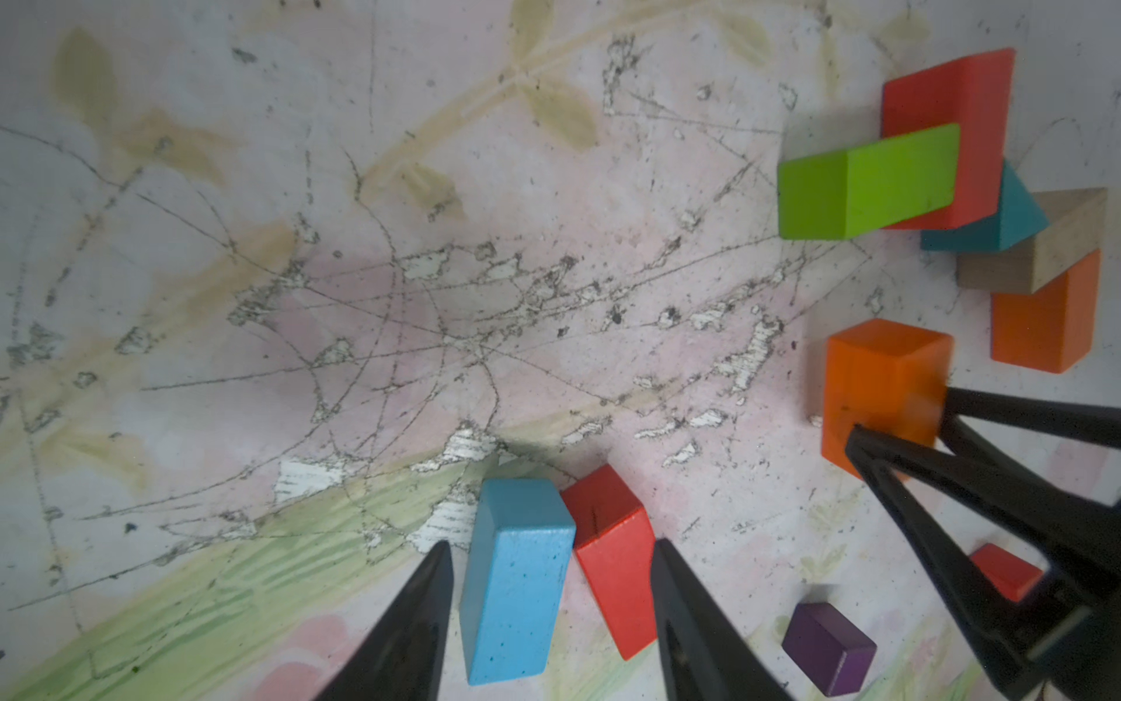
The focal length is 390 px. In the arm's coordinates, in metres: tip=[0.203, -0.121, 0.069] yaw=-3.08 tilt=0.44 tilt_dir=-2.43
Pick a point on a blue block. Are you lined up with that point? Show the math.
Blue block: at (523, 536)
Where the gripper would land: (499, 451)
Gap right in the picture ~ 0.001 m
Gap up in the picture ~ -0.014 m
Picture right, in the arm's axes = (cos(yaw), sin(yaw)) = (cos(-3.08), sin(-3.08)) = (-0.998, -0.062)
Picture up, in the arm's axes = (-sin(yaw), cos(yaw)) = (0.062, -0.998)
Move = gap right * picture right + gap up * picture up = 0.001 * (-0.998, -0.062) + (-0.014) * (0.062, -0.998) = (-0.002, 0.014) m
New position = tip + move = (0.203, -0.121) + (-0.002, 0.014) = (0.201, -0.107) m
Distance to move = sqrt((-0.002)**2 + 0.014**2) = 0.014 m
Lined up (within 0.02 m)? 0.014 < 0.02, so yes
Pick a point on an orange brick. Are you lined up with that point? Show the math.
Orange brick: at (885, 358)
Where the gripper would land: (499, 451)
Gap right in the picture ~ 0.141 m
Gap up in the picture ~ 0.031 m
Picture right, in the arm's axes = (cos(yaw), sin(yaw)) = (cos(-3.08), sin(-3.08)) = (-0.998, -0.062)
Picture up, in the arm's axes = (-sin(yaw), cos(yaw)) = (0.062, -0.998)
Move = gap right * picture right + gap up * picture up = 0.141 * (-0.998, -0.062) + 0.031 * (0.062, -0.998) = (-0.139, -0.040) m
New position = tip + move = (0.203, -0.121) + (-0.139, -0.040) = (0.064, -0.161) m
Distance to move = sqrt((-0.139)**2 + (-0.040)**2) = 0.145 m
Lined up (within 0.02 m)? 0.145 >= 0.02, so no
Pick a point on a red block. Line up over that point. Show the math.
Red block: at (605, 507)
Where the gripper would land: (499, 451)
Gap right in the picture ~ 0.035 m
Gap up in the picture ~ -0.017 m
Picture right, in the arm's axes = (cos(yaw), sin(yaw)) = (cos(-3.08), sin(-3.08)) = (-0.998, -0.062)
Picture up, in the arm's axes = (-sin(yaw), cos(yaw)) = (0.062, -0.998)
Move = gap right * picture right + gap up * picture up = 0.035 * (-0.998, -0.062) + (-0.017) * (0.062, -0.998) = (-0.036, 0.015) m
New position = tip + move = (0.203, -0.121) + (-0.036, 0.015) = (0.167, -0.106) m
Distance to move = sqrt((-0.036)**2 + 0.015**2) = 0.039 m
Already lined up (within 0.02 m)? 0.039 >= 0.02, so no
